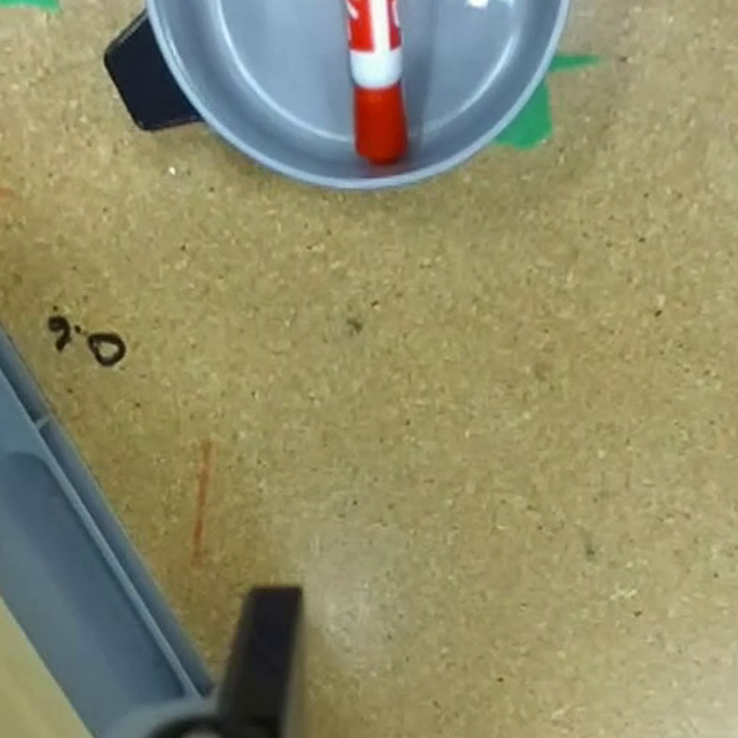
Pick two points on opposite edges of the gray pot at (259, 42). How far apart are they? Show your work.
Actual size ≈ 13.8 cm
Edges: (109, 48), (557, 48)
Size in pixels = 557 − 109 = 448 px
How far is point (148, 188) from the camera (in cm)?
42.7
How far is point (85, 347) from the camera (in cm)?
44.7
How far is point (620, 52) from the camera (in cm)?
40.1
